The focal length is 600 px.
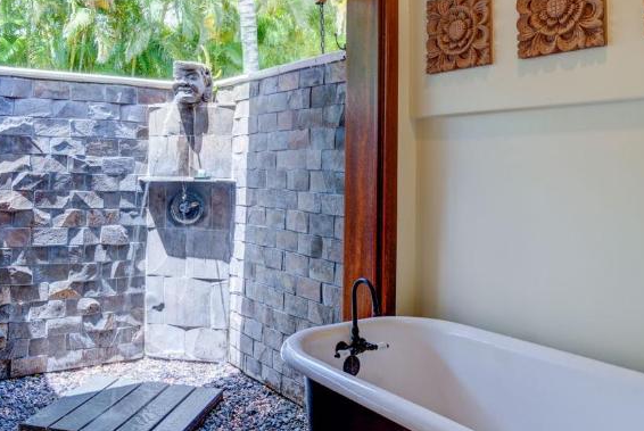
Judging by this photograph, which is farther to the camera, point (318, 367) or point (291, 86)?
point (291, 86)

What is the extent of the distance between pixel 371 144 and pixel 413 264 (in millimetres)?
539

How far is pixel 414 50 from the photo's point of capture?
2473 mm

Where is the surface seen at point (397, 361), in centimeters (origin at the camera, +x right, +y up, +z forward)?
(26, -51, 225)

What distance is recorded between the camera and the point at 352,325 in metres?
2.16

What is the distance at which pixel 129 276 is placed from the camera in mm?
4135

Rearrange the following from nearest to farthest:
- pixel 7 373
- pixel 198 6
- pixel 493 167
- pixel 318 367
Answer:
pixel 318 367 < pixel 493 167 < pixel 7 373 < pixel 198 6

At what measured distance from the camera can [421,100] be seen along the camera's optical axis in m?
2.46

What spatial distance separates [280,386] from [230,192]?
1268mm

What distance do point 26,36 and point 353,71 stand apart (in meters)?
9.43

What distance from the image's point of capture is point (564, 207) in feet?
6.70

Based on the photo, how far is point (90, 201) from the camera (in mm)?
3937

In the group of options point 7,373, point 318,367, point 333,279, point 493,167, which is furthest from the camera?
point 7,373

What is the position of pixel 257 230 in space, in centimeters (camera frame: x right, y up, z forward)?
(-40, -8, 370)

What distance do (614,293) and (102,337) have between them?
10.6 feet

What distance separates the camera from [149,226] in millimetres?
4153

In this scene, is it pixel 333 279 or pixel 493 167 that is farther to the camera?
pixel 333 279

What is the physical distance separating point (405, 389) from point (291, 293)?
4.08 ft

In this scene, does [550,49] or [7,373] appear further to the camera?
[7,373]

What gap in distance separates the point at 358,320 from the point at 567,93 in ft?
3.67

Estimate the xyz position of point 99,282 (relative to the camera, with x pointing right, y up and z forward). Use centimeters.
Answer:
(-151, -45, 402)

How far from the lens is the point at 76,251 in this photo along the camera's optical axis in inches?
154

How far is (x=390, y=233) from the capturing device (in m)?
2.48
